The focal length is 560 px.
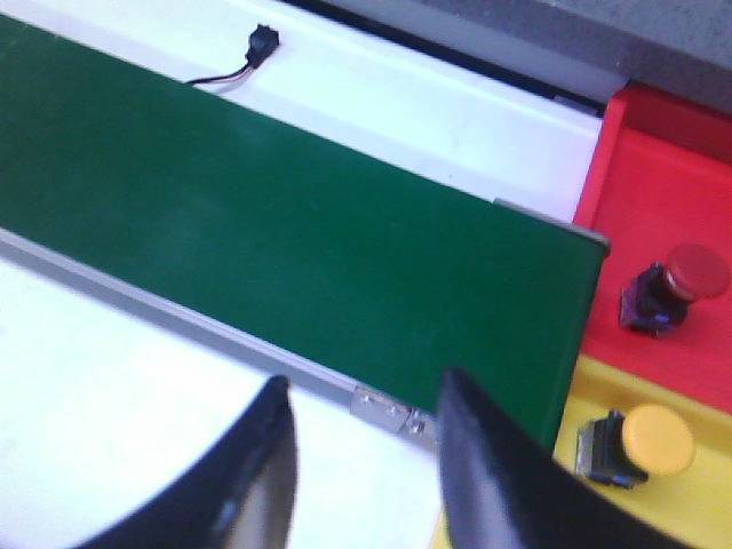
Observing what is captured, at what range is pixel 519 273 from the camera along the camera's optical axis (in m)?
0.348

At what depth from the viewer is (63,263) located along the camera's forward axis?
1.114ft

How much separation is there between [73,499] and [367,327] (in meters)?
0.204

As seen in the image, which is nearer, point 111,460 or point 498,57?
point 111,460

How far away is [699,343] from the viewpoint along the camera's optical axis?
40.5cm

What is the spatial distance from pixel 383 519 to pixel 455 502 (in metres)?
0.283

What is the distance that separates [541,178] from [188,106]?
279 millimetres

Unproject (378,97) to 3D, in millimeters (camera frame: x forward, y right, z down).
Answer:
(489, 14, -142)

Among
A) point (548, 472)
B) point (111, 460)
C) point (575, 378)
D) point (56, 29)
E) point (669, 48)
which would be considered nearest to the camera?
point (548, 472)

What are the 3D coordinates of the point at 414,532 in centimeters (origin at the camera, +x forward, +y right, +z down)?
(34.6, 3.2, 16.5)

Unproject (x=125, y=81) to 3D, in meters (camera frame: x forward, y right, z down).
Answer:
(0.393, -0.164, -0.124)

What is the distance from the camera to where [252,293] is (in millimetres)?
331

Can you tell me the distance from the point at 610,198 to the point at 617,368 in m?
0.157

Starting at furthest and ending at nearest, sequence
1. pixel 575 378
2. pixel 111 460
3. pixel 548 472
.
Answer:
pixel 575 378 → pixel 111 460 → pixel 548 472

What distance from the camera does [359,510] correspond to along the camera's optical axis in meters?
0.348

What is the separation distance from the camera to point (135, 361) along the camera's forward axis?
377 mm

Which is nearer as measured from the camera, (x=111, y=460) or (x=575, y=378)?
(x=111, y=460)

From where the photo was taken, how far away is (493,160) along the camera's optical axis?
46.7cm

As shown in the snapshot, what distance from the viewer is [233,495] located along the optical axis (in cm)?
7.2

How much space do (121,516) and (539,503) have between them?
0.336m

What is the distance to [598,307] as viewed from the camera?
414 millimetres

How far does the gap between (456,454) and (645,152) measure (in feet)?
1.540

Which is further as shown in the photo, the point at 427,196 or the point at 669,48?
the point at 669,48
